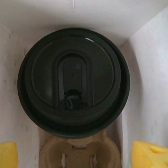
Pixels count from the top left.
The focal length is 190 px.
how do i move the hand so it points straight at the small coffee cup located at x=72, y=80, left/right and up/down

0.0 centimeters to the left and 1.0 centimeters up, roughly.

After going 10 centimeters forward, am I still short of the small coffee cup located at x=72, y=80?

no

